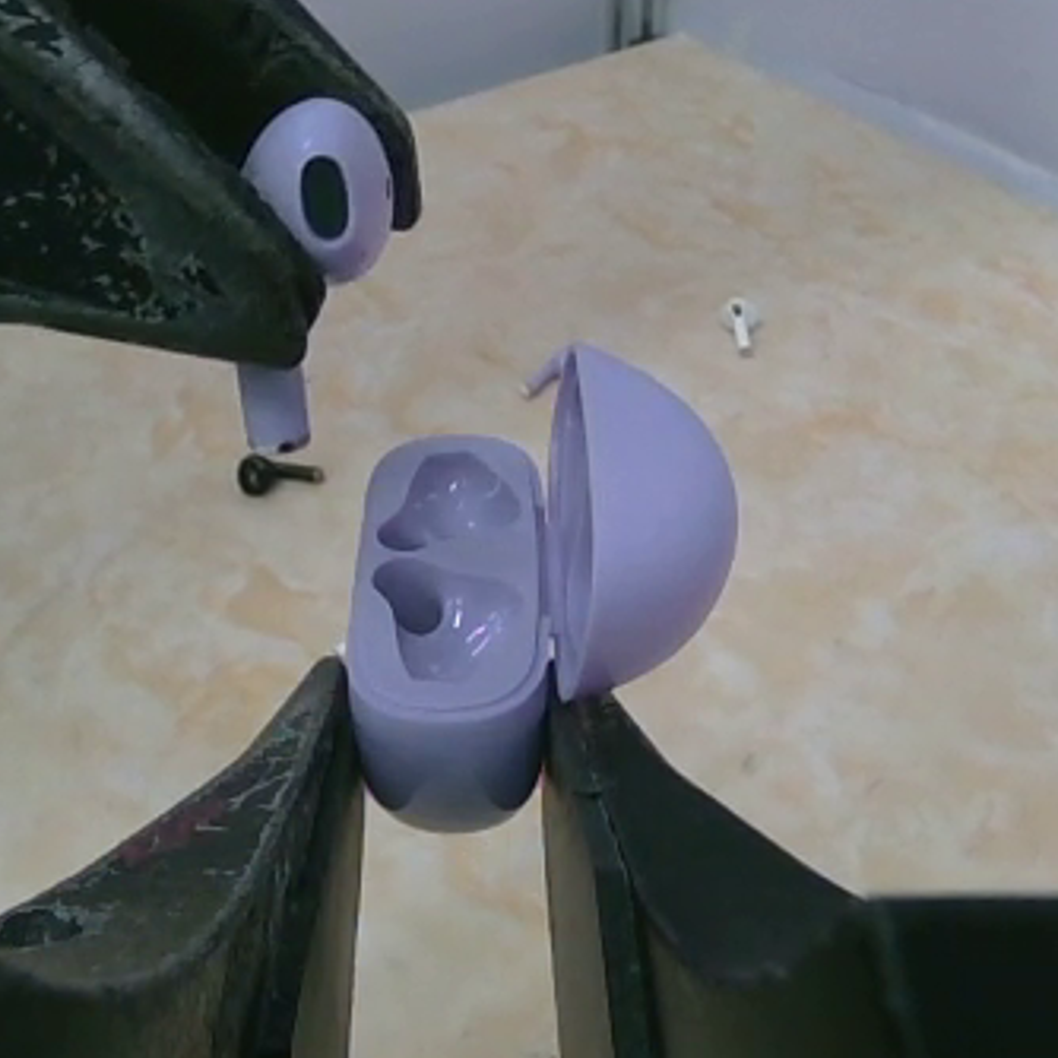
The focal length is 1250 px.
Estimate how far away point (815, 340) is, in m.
0.560
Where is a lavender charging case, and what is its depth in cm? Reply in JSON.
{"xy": [495, 603], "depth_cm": 12.7}
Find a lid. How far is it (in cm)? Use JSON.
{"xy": [644, 508], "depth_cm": 11.7}
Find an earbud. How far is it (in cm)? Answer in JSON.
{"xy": [321, 175], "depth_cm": 10.2}
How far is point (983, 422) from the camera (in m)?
0.512
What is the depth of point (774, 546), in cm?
46.0
